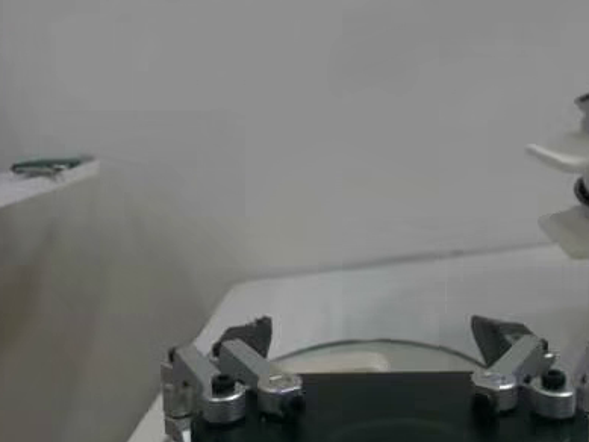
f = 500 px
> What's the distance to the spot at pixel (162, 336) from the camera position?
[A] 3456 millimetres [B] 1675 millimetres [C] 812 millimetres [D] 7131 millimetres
C
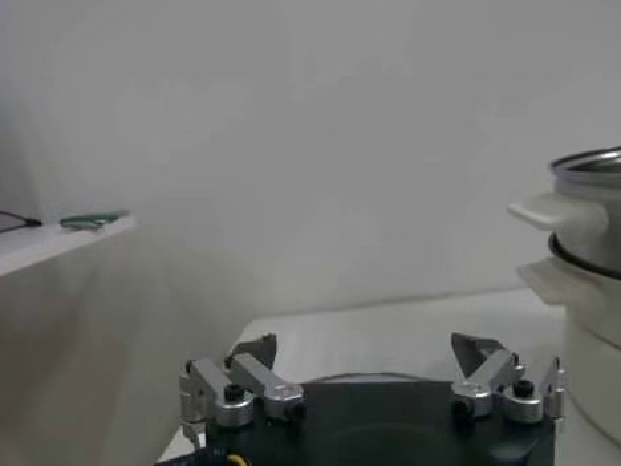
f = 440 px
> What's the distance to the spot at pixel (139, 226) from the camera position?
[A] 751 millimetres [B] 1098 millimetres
A
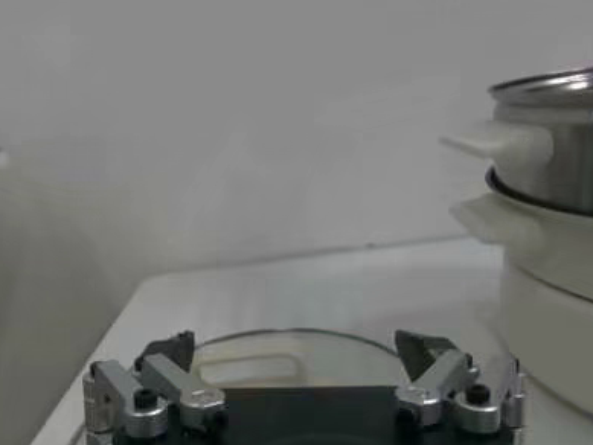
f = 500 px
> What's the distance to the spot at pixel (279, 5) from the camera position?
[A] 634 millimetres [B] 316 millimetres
A
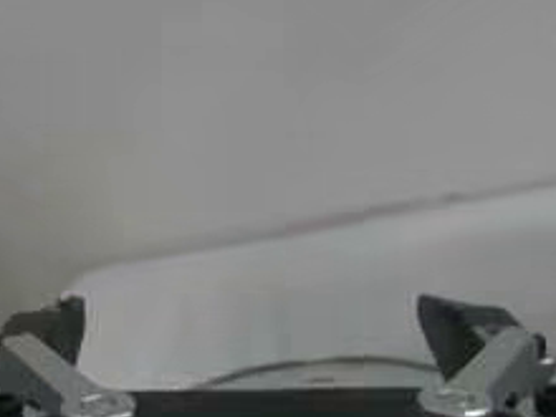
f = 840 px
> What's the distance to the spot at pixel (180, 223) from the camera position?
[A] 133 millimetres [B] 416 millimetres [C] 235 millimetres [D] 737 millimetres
D
